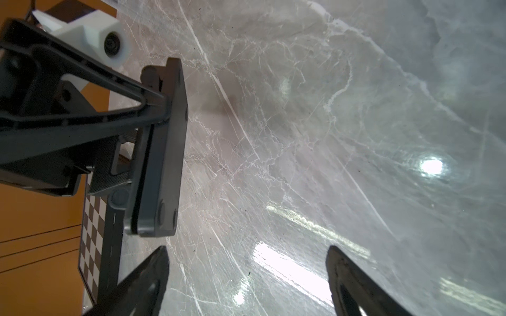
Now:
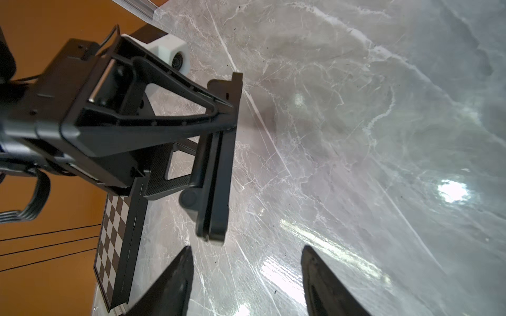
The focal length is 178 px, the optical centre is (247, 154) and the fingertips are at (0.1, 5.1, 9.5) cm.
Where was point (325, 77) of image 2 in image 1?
[288, 55]
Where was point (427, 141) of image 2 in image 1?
[381, 114]
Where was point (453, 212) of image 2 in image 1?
[404, 182]
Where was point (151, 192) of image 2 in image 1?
[96, 189]
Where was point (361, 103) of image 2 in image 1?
[322, 80]
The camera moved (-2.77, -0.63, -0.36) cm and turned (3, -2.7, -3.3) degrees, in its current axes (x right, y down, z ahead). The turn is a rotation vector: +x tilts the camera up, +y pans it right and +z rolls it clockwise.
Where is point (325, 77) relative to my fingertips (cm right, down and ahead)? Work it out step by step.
Same point in image 1: (288, 55)
Lens distortion: small
Without the rotation = (288, 55) rotated by (-3, 2.7, 3.3) degrees = (301, 68)
Disparity in x = 301 - 325 = -24 px
Pixels from centre = 301 - 247 = 54 px
Depth = (focal length * move right - pixels from centre * move ahead) / disparity = (178 * (-2.77) - 54 * (-0.36)) / (-24) = (-493.06 - (-19.44)) / (-24) = -473.62 / (-24) = 19.7 cm
Right of the camera ~ 8.7 cm
Down from the camera ~ -8.0 cm
From the fingertips = (right, down, depth) - fingertips = (8.7, -8.0, 19.7) - (0.1, 5.1, 9.5) = (8.6, -13.1, 10.2) cm
If I closed now, would that point be between the fingertips? no
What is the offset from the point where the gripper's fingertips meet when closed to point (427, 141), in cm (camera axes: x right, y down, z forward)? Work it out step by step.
Same point in image 1: (381, 114)
Lens distortion: small
Without the rotation = (381, 114) rotated by (-3, 2.7, 3.3) degrees = (395, 131)
Disparity in x = 395 - 427 = -32 px
Pixels from centre = 395 - 247 = 148 px
Depth = (focal length * move right - pixels from centre * move ahead) / disparity = (178 * (-2.77) - 148 * (-0.36)) / (-32) = (-493.06 - (-53.28)) / (-32) = -439.78 / (-32) = 13.7 cm
Right of the camera ~ 14.0 cm
Down from the camera ~ -0.9 cm
From the fingertips = (right, down, depth) - fingertips = (14.0, -0.9, 13.7) - (0.1, 5.1, 9.5) = (13.9, -6.0, 4.2) cm
If I closed now, would that point be between the fingertips? no
